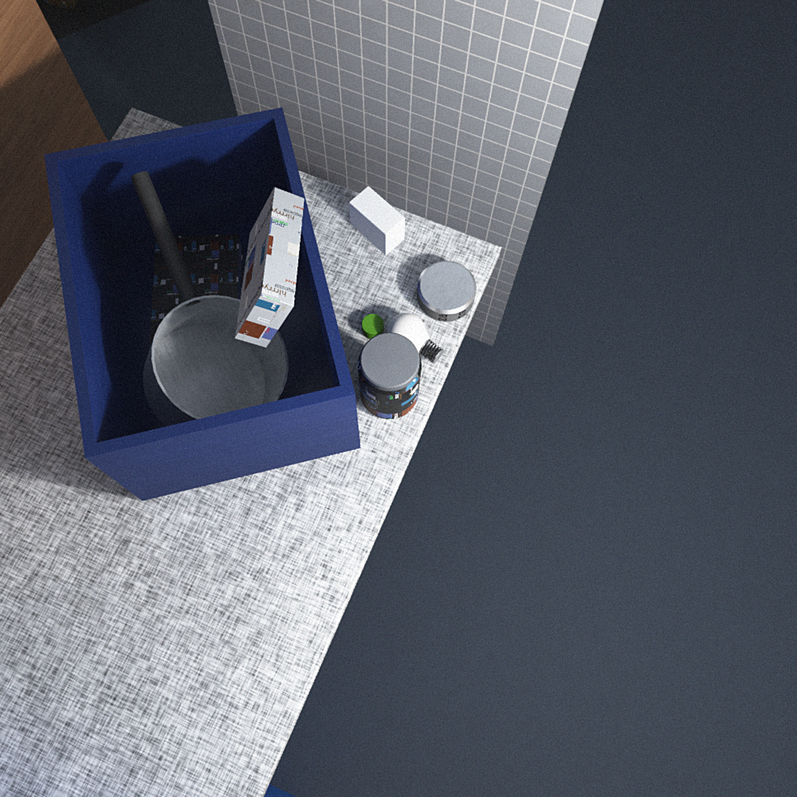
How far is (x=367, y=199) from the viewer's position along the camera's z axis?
1172 millimetres

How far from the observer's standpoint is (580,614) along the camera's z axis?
1.966 metres

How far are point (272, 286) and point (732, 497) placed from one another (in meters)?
1.581

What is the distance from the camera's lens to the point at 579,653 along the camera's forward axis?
1.937m

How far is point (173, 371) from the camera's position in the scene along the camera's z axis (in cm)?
106.8

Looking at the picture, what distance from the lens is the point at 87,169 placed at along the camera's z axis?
3.367 ft

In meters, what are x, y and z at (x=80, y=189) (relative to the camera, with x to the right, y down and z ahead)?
(-0.416, -0.273, 1.058)

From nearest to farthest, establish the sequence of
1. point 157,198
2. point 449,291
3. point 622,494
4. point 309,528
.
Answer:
point 157,198
point 309,528
point 449,291
point 622,494

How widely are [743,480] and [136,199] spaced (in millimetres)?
1654

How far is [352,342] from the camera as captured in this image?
1164 millimetres

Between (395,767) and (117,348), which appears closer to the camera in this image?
(117,348)

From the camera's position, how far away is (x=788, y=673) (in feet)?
6.328

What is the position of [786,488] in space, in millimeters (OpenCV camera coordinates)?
(995, 230, 2079)

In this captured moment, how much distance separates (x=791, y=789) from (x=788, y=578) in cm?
47.8

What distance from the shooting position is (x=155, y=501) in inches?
42.63

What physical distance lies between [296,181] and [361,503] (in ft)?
1.392

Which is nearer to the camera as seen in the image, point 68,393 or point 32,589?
point 32,589
